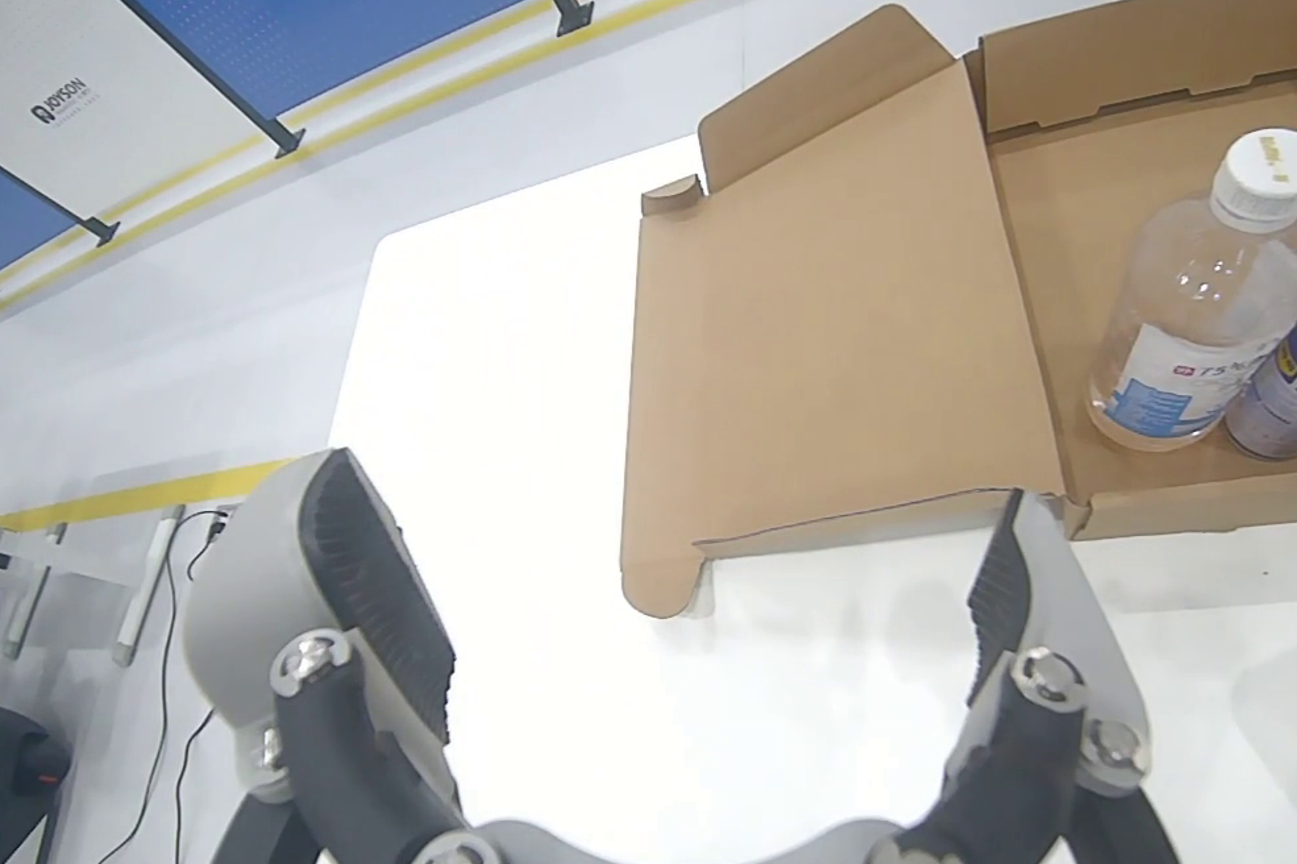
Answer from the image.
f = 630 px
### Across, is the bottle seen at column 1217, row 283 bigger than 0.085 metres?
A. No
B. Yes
A.

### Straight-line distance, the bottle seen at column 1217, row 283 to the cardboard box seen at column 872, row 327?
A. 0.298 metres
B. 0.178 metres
B.

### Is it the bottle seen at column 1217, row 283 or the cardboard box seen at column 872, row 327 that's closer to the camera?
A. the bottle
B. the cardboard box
A.

